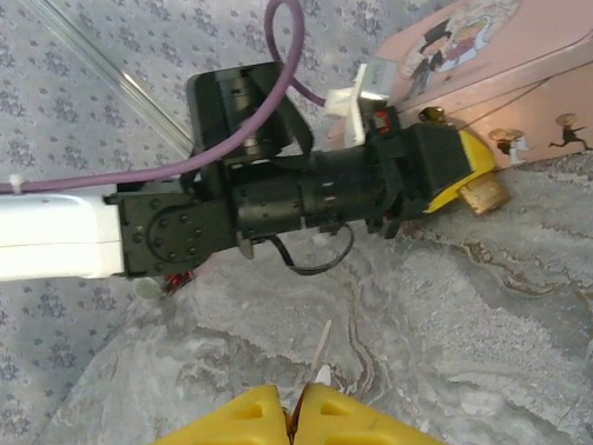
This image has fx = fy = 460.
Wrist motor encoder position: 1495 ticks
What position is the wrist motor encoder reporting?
1495 ticks
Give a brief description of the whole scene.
A black and white robot arm with a purple cable reaches across a grey marbled surface toward a pink box decorated with cartoon figures. Another pair of yellow gripper fingers shows at the bottom edge. Behind them is a pale backdrop with a small floral pattern.
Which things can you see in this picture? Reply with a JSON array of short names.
["robot arm with black joints and a white link", "purple cable", "thin black cable", "yellow gripper fingers", "pink box with cartoon figures", "grey marbled surface", "floral patterned backdrop", "clear rod or tube"]
What's the distance from my viewpoint to the spot at pixel column 524, row 353?
The camera is 26.7 cm from the spot at pixel column 524, row 353.
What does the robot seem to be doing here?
A robot arm seems to be handling a small brassy or wooden-looking item beside a pink box.
